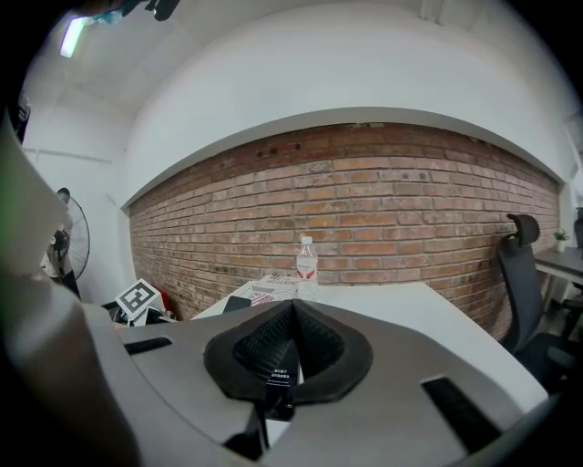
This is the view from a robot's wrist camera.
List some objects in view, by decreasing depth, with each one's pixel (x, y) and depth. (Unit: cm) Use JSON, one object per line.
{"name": "newspaper", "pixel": [270, 288], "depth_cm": 49.4}
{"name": "clear plastic bottle", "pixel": [307, 257], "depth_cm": 39.7}
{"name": "black smartphone", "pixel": [233, 303], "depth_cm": 23.2}

